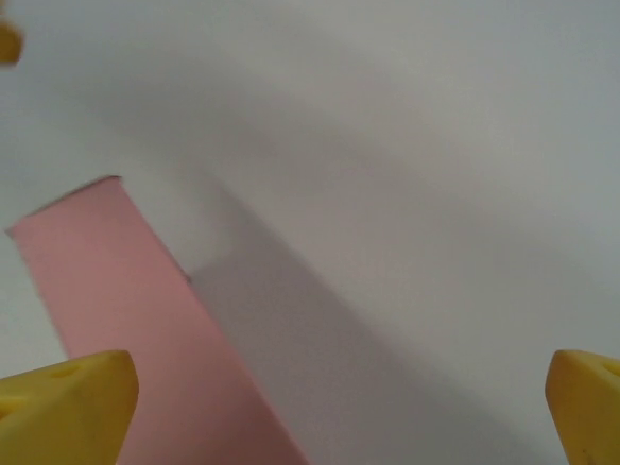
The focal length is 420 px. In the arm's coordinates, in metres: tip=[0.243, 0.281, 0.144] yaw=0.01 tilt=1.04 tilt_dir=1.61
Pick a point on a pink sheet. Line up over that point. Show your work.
Pink sheet: pixel (114, 290)
Where the gripper would land: (358, 430)
Gap right in the image ≈ -0.083 m
Gap up in the image ≈ 0.034 m
Image right, in the arm's axes = (cos(yaw), sin(yaw)) = (cos(0.01), sin(0.01)) = (1.000, 0.010)
Image up, in the arm's axes = (-sin(yaw), cos(yaw)) = (-0.010, 1.000)
Move = gap right · image right + gap up · image up = -0.083 · (1.000, 0.010) + 0.034 · (-0.010, 1.000) = (-0.083, 0.033) m
Target = tip + move = (0.243, 0.281) + (-0.083, 0.033) = (0.160, 0.314) m
Length of the move = √((-0.083)² + 0.033²) = 0.089 m
Lined up before moving (within 0.02 m)? 0.089 ≥ 0.02, so no
